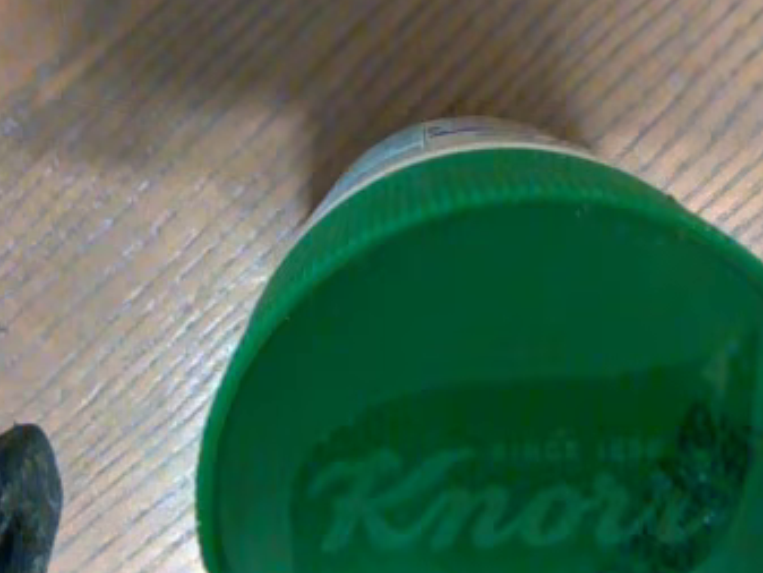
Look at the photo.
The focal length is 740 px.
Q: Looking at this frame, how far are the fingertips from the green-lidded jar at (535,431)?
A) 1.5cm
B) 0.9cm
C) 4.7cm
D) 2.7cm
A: D) 2.7cm
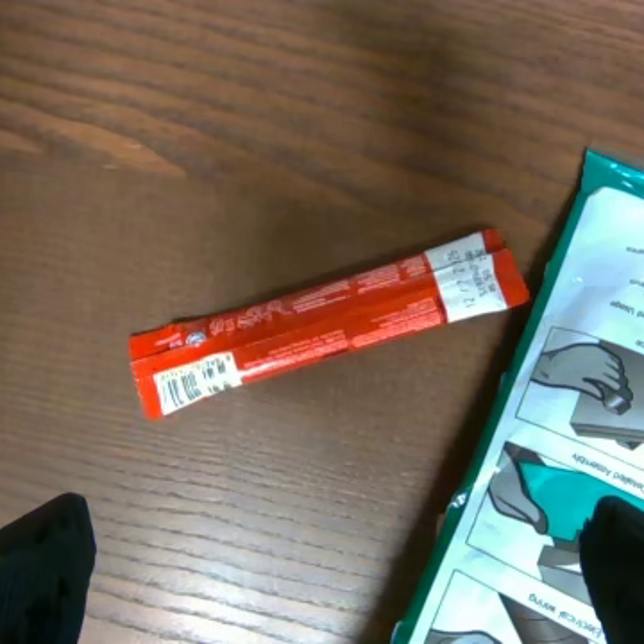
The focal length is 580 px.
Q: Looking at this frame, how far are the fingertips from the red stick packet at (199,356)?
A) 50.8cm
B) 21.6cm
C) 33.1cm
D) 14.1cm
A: D) 14.1cm
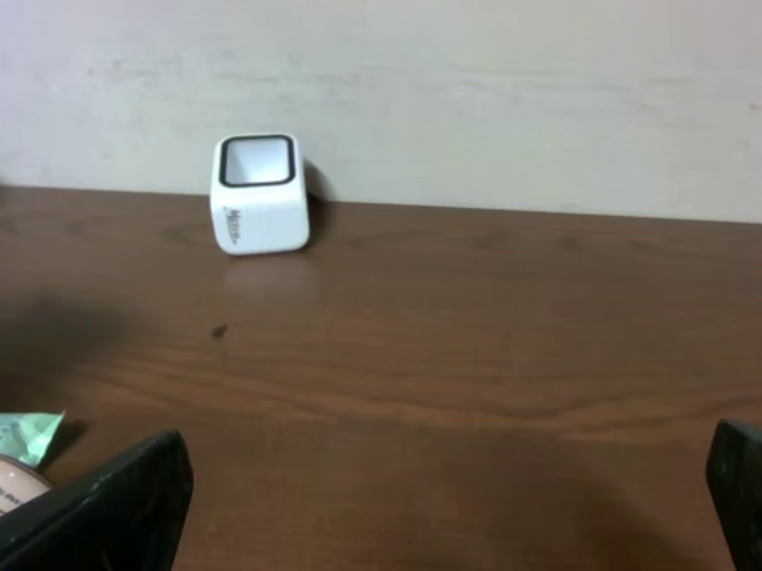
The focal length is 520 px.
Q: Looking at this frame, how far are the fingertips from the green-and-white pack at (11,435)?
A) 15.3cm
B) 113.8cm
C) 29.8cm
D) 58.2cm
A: C) 29.8cm
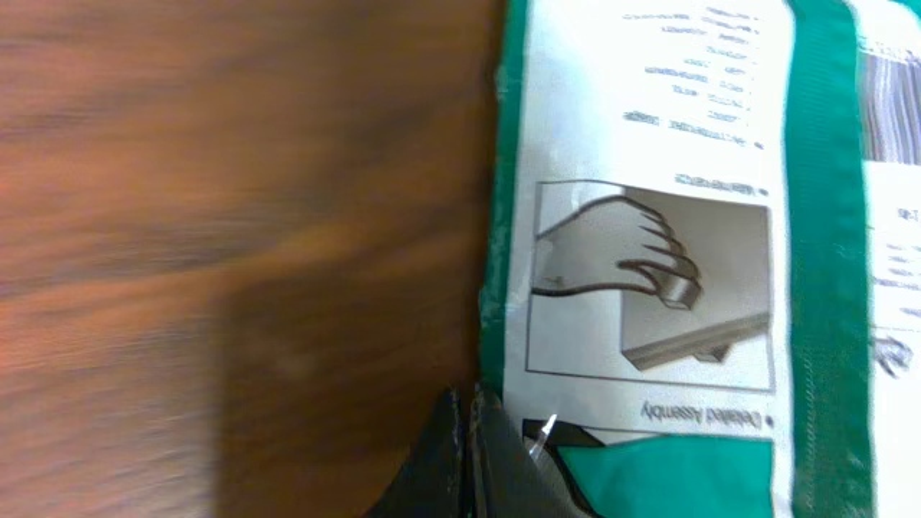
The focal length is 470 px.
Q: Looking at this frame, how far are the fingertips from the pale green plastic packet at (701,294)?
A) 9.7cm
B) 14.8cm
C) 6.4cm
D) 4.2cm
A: C) 6.4cm
